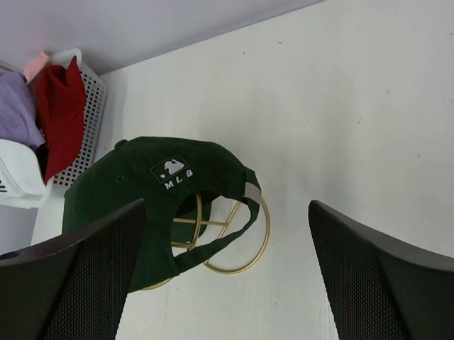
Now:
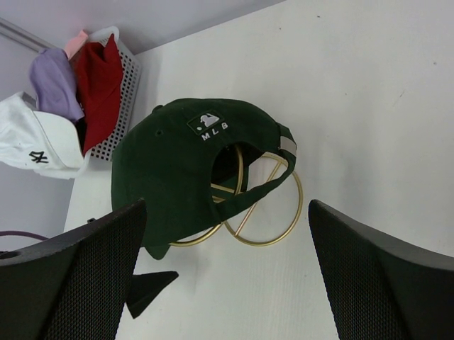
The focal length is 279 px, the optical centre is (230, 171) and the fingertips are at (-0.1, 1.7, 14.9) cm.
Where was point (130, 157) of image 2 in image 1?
[86, 203]
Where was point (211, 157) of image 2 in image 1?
[173, 207]
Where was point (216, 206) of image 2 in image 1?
[175, 259]
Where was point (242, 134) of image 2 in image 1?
[207, 182]
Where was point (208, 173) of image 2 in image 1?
[169, 223]
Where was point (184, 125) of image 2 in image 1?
[146, 171]
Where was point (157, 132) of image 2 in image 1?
[117, 177]
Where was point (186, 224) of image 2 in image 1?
[143, 276]
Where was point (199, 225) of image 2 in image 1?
[157, 277]
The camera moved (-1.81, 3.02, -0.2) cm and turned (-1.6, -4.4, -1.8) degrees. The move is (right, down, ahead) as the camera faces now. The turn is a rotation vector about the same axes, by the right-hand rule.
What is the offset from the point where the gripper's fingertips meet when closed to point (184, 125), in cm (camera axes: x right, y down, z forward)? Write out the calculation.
In image 1: (146, 171)
Lens distortion: small
Corrected for the turn = (146, 171) rotated by (1.6, 4.4, 1.8) degrees = (169, 161)
Shift in y = 161 - 125 = 36 px
Pixels from centre = 161 - 171 = -10 px
Depth = (focal length × move down - pixels from centre × move ahead) / shift = (279 × 3.02 - (-10) × (-0.2)) / 36 = (842.58 - 2) / 36 = 840.58 / 36 = 23.3 cm
Right of the camera = (x - centre x) × depth / focal length = (184 - 230) × 23.3 / 279 = -3.8 cm
Down from the camera = (y - centre y) × depth / focal length = (125 - 171) × 23.3 / 279 = -3.8 cm
From the fingertips = (right, down, depth) - fingertips = (-3.8, -3.8, 23.3) - (-0.1, 1.7, 14.9) = (-3.7, -5.5, 8.4) cm
Would closing now pinch that exact spot? no
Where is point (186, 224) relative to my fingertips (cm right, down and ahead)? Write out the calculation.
In image 1: (143, 276)
Lens distortion: small
Corrected for the turn = (143, 276) rotated by (1.6, 4.4, 1.8) degrees = (164, 263)
Shift in y = 263 - 224 = 39 px
Pixels from centre = 263 - 171 = 92 px
Depth = (focal length × move down - pixels from centre × move ahead) / shift = (279 × 3.02 - 92 × (-0.2)) / 39 = (842.58 - (-18.4)) / 39 = 860.98 / 39 = 22.1 cm
Right of the camera = (x - centre x) × depth / focal length = (186 - 230) × 22.1 / 279 = -3.5 cm
Down from the camera = (y - centre y) × depth / focal length = (224 - 171) × 22.1 / 279 = 4.2 cm
From the fingertips = (right, down, depth) - fingertips = (-3.5, 4.2, 22.1) - (-0.1, 1.7, 14.9) = (-3.4, 2.5, 7.2) cm
Would closing now pinch that exact spot? no
